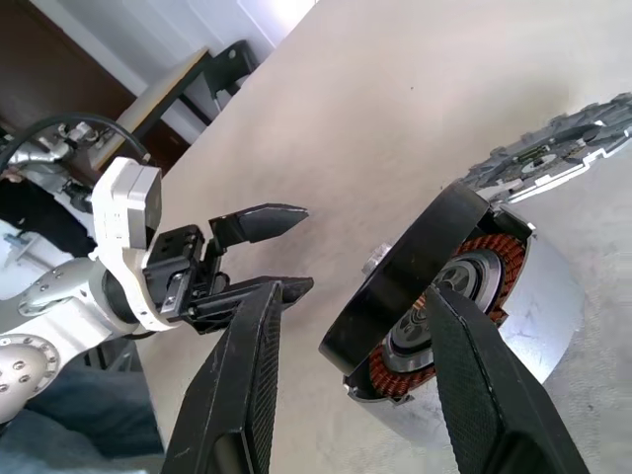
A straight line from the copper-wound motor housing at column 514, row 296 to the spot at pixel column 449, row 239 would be 33 millimeters long.
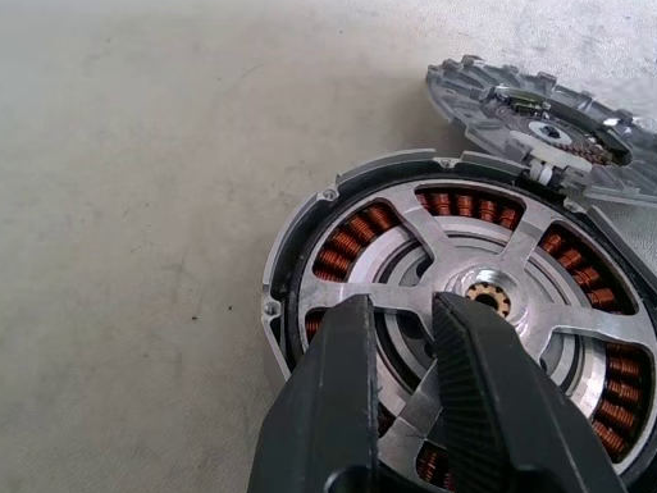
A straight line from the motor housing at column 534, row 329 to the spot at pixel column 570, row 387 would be 15 millimeters long.
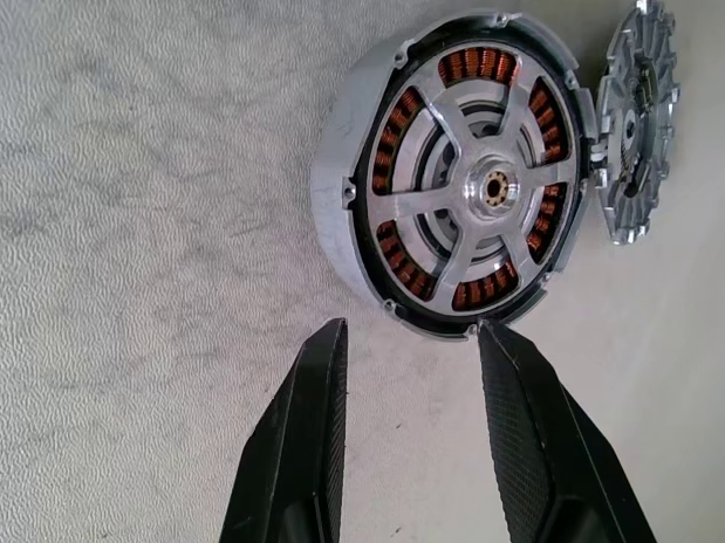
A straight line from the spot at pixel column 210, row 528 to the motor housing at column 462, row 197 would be 137 millimeters long.
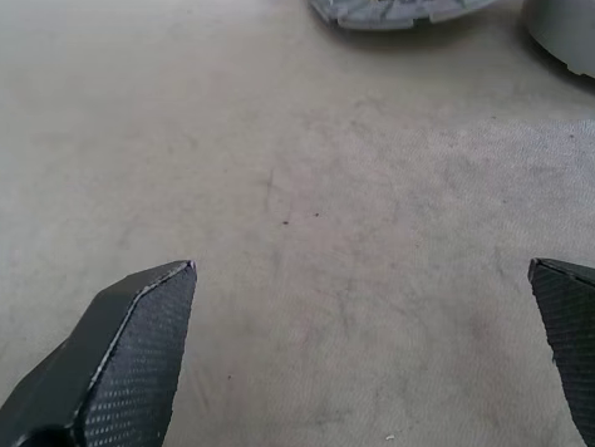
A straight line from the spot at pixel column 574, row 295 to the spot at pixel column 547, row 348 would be 34 millimeters long.
